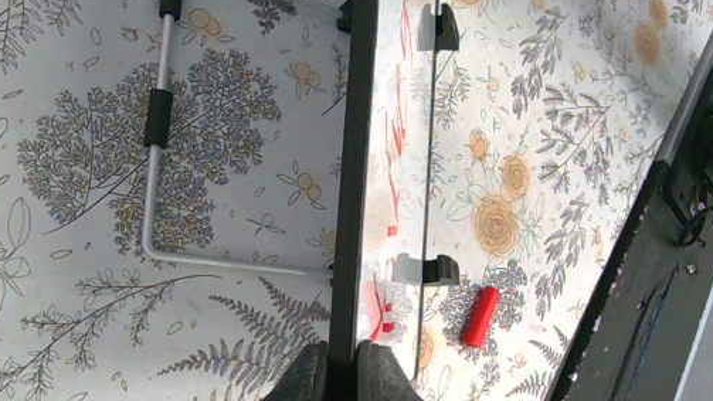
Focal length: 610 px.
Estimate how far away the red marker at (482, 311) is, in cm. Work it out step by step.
Actual span ≈ 4.1 cm
Opposite edges: (470, 345), (492, 287)
Apparent span = √((492 − 470)² + (345 − 287)²) = 62 px
Depth = focal length × actual span ÷ apparent span = 610 × 4.1 ÷ 62 = 40.3 cm
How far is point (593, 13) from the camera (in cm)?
48.7
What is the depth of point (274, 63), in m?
0.324
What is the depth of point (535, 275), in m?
0.430
